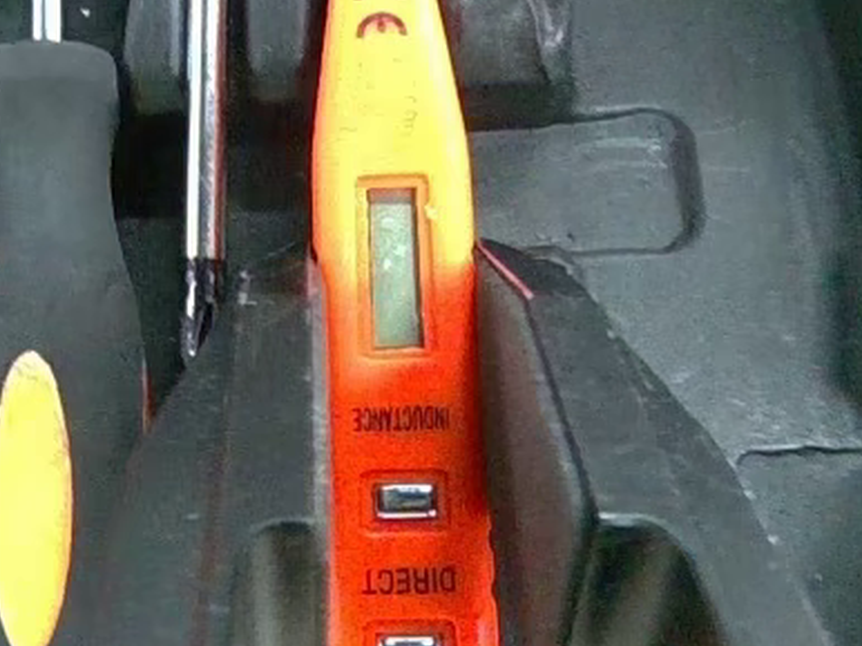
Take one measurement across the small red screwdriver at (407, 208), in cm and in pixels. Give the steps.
Physical span ≈ 1.6 cm
Endpoints: (314, 211), (475, 206)
Span in pixels = √((475 − 314)² + (211 − 206)²) = 161 px
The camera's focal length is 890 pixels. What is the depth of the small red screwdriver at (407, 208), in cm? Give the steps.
Depth = focal length × physical span / span in pixels = 890 × 1.6 / 161 = 8.8 cm
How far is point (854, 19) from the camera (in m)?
0.103
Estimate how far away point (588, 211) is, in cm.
10.8
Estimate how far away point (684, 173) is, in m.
0.109
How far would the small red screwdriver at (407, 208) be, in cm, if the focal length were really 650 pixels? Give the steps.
Depth = focal length × physical span / span in pixels = 650 × 1.6 / 161 = 6.5 cm
